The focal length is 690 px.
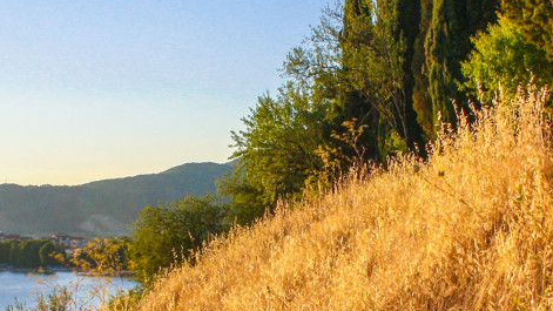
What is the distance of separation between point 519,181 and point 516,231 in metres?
0.80

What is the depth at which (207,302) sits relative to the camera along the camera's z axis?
8.35 metres

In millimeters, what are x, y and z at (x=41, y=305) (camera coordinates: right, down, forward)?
(-6888, 4431, 19421)

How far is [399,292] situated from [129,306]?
19.5 ft

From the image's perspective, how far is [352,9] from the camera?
28.1 meters

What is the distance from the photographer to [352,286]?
5.78m

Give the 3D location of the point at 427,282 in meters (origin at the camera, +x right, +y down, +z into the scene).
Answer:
(1.13, 0.97, 5.51)

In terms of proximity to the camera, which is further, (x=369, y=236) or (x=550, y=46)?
(x=550, y=46)

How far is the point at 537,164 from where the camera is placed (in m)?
6.11

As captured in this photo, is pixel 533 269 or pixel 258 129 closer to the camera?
pixel 533 269

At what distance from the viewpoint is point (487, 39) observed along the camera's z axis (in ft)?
53.5

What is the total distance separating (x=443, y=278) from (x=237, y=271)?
13.7ft

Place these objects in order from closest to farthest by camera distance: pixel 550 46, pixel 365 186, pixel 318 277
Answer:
pixel 318 277, pixel 365 186, pixel 550 46

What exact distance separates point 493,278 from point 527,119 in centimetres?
214

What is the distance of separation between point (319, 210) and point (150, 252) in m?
13.9

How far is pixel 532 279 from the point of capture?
4.94 meters

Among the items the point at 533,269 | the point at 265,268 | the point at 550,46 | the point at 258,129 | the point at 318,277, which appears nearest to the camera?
the point at 533,269

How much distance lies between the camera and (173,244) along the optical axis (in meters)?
23.8

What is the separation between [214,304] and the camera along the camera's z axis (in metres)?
8.08

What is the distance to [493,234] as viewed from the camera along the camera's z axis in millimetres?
5806

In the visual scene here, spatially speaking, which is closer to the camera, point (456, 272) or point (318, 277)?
point (456, 272)

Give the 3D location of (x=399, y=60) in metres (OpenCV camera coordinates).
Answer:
(4.09, -3.22, 25.26)

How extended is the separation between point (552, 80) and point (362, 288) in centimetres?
1059
